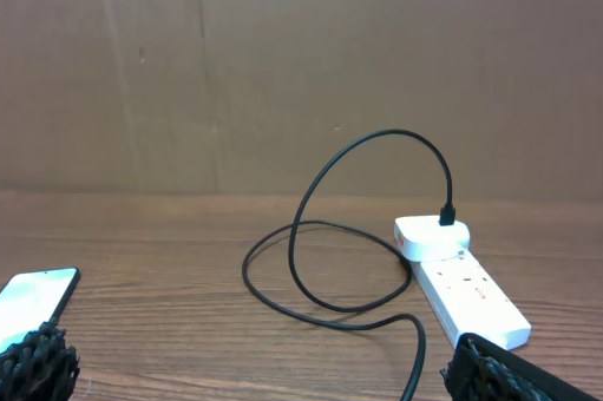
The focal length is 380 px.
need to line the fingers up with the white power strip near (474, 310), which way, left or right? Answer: right
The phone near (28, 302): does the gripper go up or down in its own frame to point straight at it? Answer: down
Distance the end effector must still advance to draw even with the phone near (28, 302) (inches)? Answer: 9.6 inches
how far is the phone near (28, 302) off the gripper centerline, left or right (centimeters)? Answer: left by 24.9 centimeters
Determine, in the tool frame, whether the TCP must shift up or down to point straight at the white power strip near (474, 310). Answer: down
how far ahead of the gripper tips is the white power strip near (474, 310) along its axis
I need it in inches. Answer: 7.7 inches
